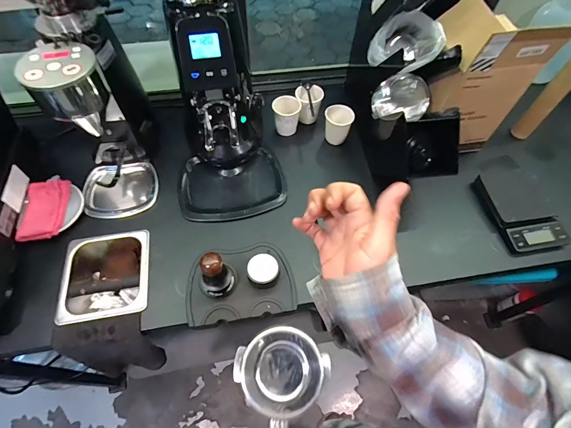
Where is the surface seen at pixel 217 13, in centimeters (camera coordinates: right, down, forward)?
(-11.7, -34.7, 56.7)

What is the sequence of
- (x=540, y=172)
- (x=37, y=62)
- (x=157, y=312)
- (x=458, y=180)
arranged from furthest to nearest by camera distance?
(x=540, y=172), (x=458, y=180), (x=157, y=312), (x=37, y=62)

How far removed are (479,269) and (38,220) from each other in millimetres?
924

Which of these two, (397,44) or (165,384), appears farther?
(165,384)

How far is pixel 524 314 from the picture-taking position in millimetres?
1493

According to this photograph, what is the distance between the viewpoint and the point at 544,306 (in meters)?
1.480

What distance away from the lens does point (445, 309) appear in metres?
1.570

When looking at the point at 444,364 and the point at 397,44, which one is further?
the point at 397,44

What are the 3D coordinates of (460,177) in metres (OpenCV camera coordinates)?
(0.416, -0.086, 0.778)

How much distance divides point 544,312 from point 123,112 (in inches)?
72.35

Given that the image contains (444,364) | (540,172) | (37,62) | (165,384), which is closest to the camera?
(444,364)

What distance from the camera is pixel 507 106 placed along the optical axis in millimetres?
706

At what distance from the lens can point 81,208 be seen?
719mm

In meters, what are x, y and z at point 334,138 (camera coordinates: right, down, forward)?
(0.124, -0.190, 0.821)

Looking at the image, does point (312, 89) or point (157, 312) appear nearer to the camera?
point (157, 312)

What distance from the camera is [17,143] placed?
716 mm

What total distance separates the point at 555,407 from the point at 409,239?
41.5 cm

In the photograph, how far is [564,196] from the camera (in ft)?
3.373

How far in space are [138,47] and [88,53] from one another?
21.00 inches

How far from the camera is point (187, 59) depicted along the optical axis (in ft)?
1.870

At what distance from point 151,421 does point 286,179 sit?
118.1cm

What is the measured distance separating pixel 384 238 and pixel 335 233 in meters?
0.070

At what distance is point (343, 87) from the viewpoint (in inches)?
37.19
